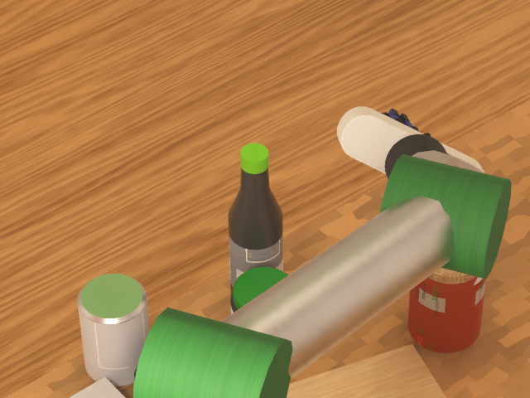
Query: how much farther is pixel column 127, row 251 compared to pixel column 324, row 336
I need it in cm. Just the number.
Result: 157
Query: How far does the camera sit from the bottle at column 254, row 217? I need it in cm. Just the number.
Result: 193
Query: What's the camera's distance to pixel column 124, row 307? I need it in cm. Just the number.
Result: 190
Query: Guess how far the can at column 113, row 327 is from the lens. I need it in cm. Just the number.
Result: 189
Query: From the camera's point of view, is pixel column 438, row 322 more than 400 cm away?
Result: no
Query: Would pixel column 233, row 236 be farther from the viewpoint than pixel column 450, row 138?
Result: no
